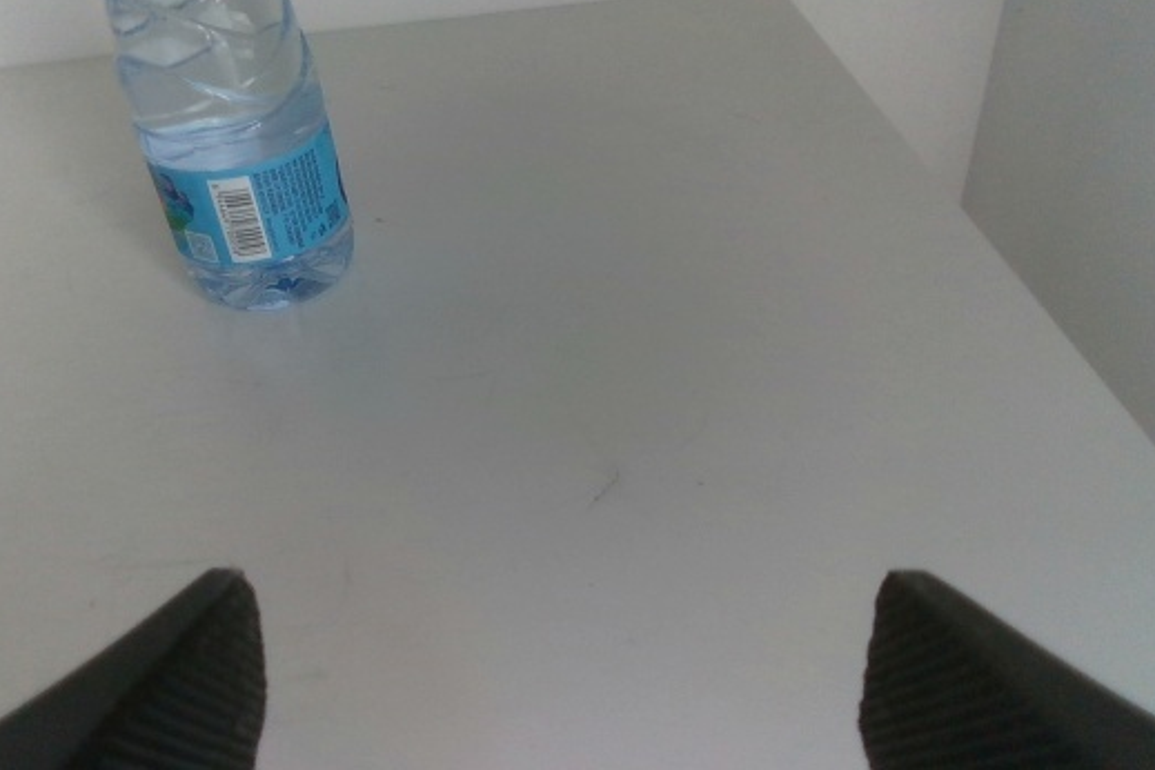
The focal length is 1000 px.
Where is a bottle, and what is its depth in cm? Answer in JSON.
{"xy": [214, 67], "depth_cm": 32.8}
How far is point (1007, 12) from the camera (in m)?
0.664
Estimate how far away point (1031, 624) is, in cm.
24.9
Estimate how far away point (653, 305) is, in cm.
36.7
